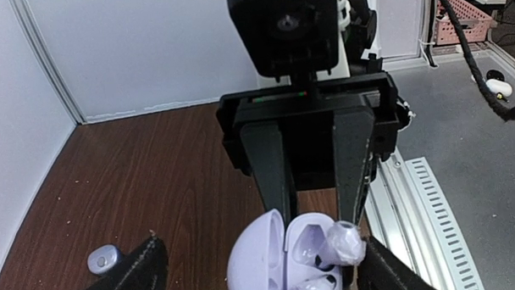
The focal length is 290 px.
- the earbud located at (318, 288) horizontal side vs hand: right
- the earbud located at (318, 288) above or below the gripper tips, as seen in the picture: below
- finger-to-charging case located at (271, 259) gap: 1.0 centimeters
